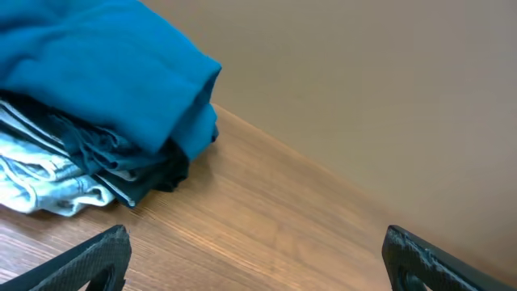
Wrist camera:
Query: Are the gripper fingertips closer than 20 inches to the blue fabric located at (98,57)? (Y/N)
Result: Y.
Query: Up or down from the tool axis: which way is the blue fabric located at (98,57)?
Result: Up.
